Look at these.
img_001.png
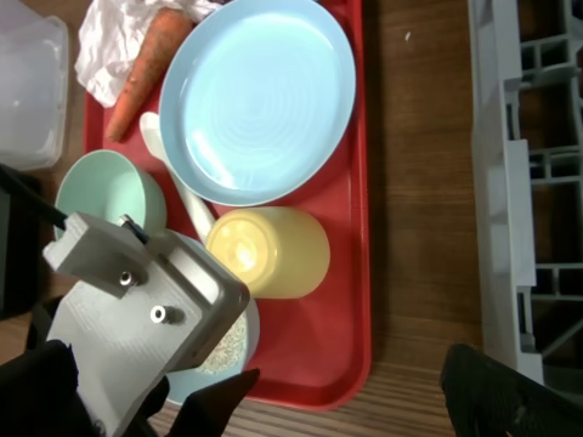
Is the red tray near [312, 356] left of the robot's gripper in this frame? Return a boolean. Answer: false
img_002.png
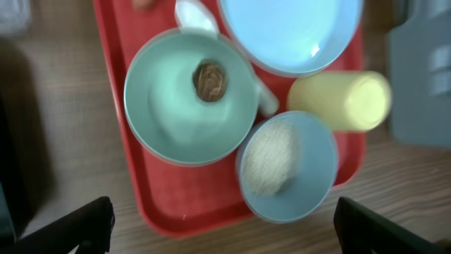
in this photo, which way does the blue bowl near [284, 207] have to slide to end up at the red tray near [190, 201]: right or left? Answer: left
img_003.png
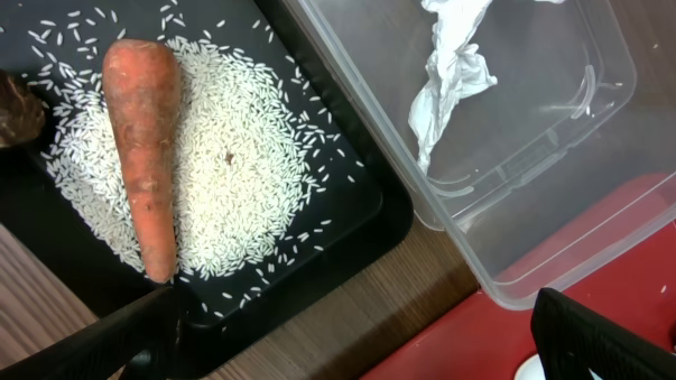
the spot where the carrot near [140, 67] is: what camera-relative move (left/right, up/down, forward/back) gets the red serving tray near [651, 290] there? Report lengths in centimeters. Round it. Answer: left by 36 cm, up by 15 cm, back by 12 cm
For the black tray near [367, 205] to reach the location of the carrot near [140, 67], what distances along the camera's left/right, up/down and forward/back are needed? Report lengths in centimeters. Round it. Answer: left by 12 cm, up by 8 cm, back by 7 cm
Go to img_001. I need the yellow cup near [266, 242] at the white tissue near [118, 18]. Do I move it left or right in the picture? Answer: left
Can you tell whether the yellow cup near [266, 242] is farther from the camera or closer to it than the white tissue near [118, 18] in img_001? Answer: closer
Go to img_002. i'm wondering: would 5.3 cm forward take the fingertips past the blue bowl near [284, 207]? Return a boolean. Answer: false
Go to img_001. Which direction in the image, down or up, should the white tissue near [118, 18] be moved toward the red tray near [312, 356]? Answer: down
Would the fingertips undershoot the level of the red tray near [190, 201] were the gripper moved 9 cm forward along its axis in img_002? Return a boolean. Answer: true
